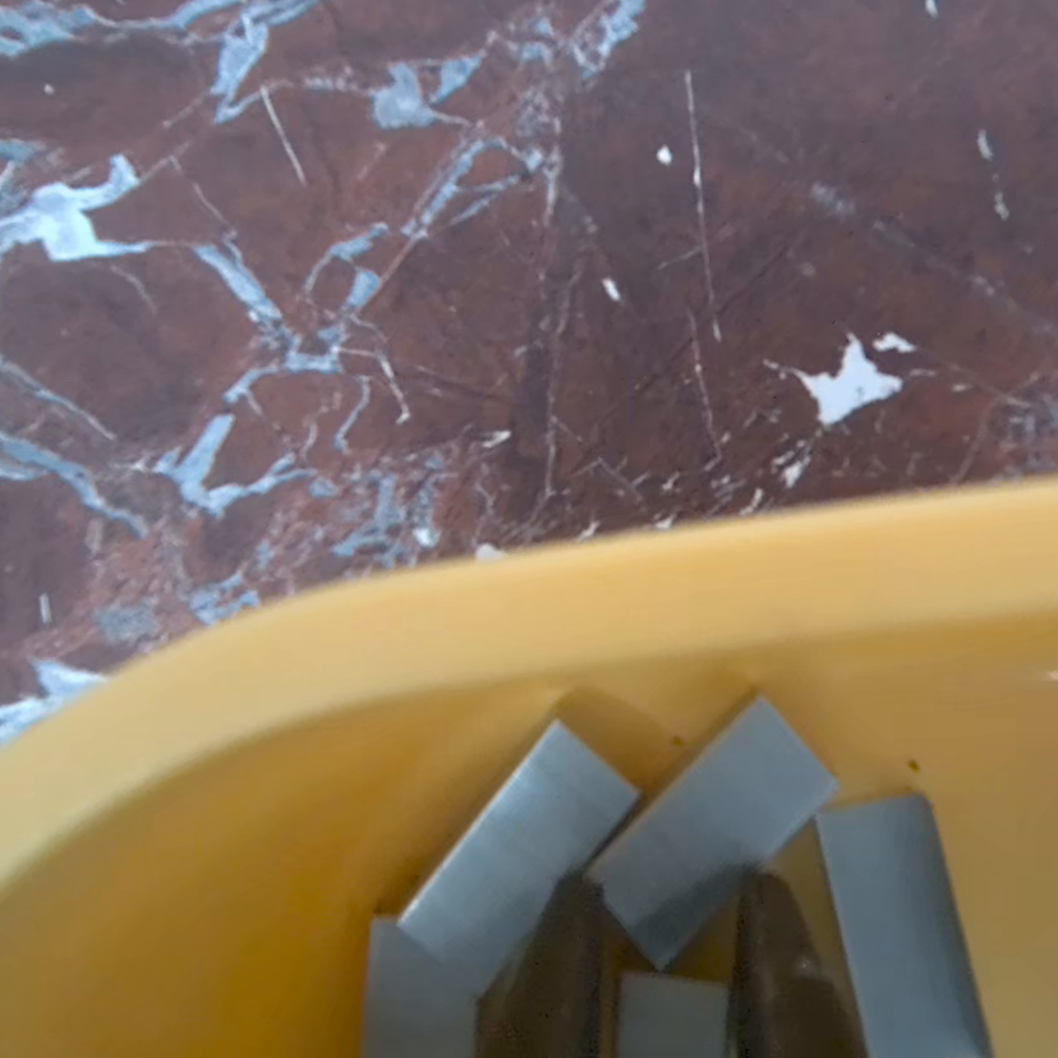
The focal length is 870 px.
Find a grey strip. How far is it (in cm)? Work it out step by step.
Pixel: (923, 1019)
Edges: (844, 954), (961, 925)
Size in pixels = √((961 - 844)² + (954 - 925)²) = 121 px
Real size ≈ 1.4 cm
Distance from the camera = focal length × real size / size in pixels = 870 × 1.4 / 121 = 10.1 cm
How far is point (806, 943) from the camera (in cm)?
8.1
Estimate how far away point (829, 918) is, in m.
0.10
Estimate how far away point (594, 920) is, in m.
0.09
